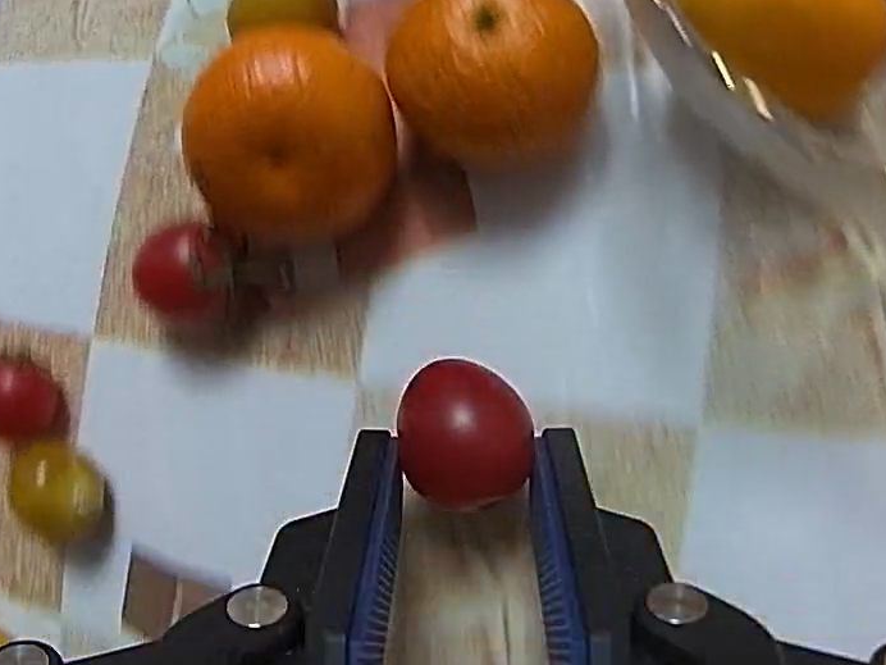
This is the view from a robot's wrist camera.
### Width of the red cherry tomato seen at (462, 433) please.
Approximately 0.8 in.

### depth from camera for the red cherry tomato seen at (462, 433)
Approximately 4.5 in.

